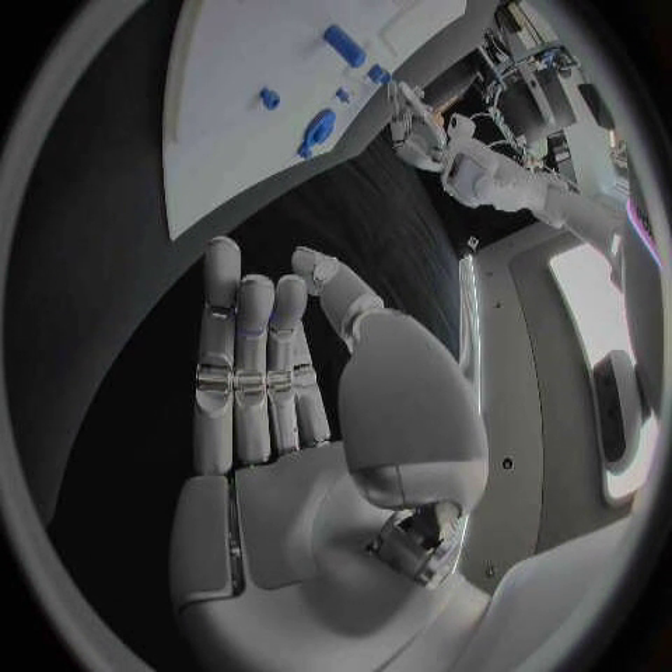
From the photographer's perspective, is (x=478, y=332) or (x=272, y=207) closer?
(x=272, y=207)

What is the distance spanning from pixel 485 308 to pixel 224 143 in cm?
260.7

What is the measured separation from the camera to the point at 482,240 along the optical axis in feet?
7.107

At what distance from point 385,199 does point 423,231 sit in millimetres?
651

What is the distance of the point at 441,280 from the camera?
176.3cm

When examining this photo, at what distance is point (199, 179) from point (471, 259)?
3314 mm

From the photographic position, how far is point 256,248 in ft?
2.132

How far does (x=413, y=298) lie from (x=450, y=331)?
698 mm

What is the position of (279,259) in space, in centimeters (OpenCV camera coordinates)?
(-20.0, -24.1, 69.9)

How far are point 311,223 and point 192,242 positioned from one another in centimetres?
72.4

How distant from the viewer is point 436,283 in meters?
1.639

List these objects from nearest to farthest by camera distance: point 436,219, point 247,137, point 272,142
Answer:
1. point 247,137
2. point 272,142
3. point 436,219

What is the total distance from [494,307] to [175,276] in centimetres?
263.9

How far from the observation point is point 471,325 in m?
1.843

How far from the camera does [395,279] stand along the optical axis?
1179mm

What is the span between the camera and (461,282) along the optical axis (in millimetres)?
2301

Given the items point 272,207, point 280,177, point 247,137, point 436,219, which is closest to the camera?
point 247,137

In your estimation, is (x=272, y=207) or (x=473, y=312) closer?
(x=272, y=207)

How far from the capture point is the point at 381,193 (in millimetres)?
1345

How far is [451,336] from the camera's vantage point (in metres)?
1.637

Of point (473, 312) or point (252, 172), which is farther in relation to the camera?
point (473, 312)

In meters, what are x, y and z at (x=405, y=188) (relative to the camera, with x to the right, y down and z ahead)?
(0.830, -1.305, 1.723)

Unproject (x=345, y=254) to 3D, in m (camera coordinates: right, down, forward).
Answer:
(0.078, -0.341, 0.934)
